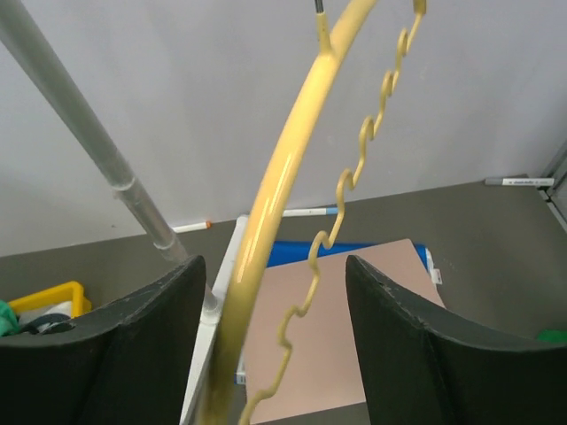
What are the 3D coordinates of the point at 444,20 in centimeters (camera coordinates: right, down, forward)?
(19.4, -23.5, 41.4)

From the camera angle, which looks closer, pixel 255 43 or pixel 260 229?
pixel 260 229

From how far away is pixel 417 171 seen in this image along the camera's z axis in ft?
2.072

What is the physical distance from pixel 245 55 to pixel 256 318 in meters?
0.379

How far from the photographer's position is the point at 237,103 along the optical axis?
48.3 cm

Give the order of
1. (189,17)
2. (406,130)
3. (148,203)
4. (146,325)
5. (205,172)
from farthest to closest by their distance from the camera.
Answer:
1. (205,172)
2. (406,130)
3. (189,17)
4. (148,203)
5. (146,325)

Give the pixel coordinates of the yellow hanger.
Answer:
(263, 212)

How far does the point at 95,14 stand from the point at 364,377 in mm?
440

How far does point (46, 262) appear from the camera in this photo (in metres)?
0.701

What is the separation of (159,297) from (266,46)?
0.397 m

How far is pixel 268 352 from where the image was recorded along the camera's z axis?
0.506 m

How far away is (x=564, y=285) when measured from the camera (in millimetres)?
538

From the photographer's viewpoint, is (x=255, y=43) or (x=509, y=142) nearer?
(x=255, y=43)

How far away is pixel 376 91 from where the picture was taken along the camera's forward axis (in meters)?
0.487

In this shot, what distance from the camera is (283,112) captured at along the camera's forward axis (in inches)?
19.79

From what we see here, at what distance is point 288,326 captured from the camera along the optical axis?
53.0cm

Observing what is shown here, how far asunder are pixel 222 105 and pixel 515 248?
53.2cm

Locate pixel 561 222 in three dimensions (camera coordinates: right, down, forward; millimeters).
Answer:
(486, 13, 600)
